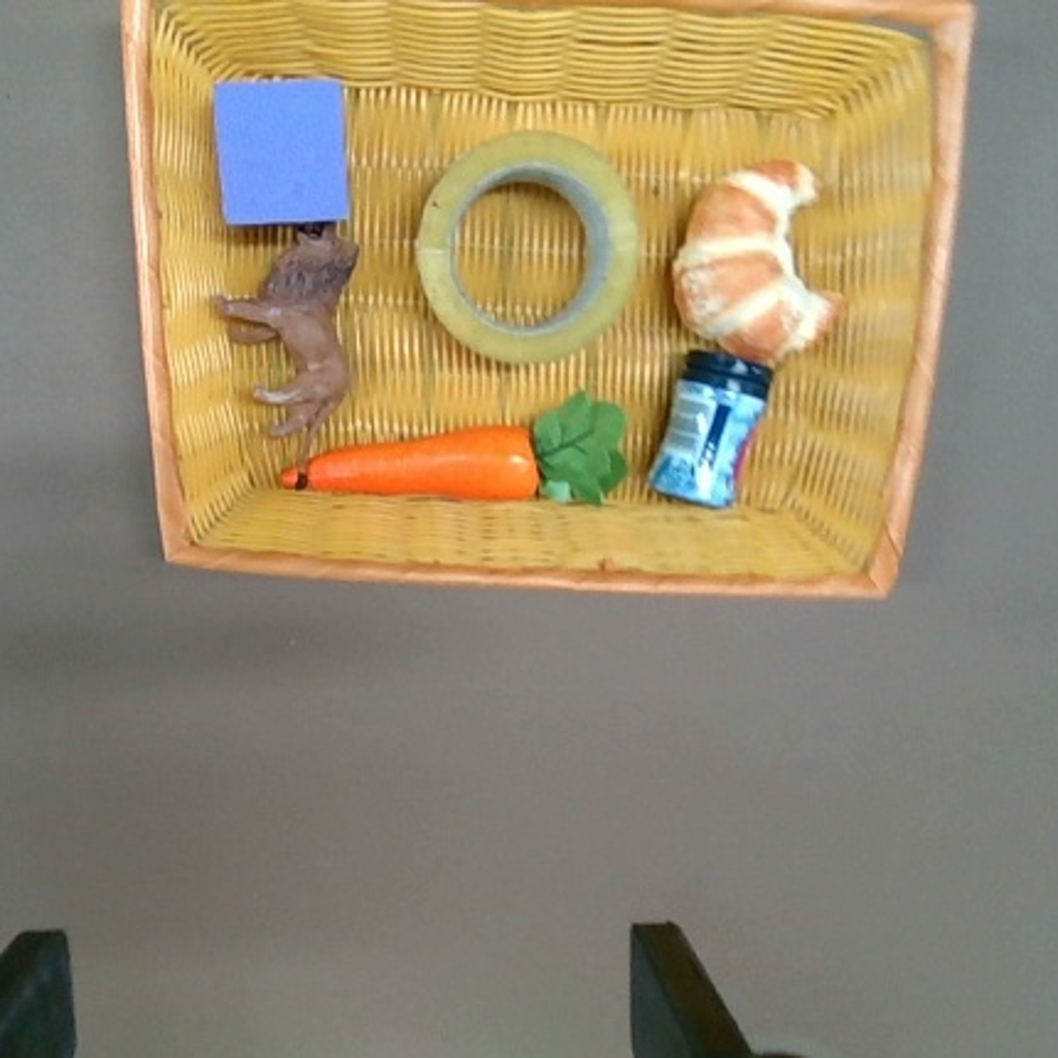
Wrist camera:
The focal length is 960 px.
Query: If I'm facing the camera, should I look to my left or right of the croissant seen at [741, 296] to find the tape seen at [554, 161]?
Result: Right.
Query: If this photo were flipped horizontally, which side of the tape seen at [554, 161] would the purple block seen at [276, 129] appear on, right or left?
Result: Right.
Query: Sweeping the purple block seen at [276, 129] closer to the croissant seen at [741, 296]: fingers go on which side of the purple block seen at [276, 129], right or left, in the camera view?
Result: Left.
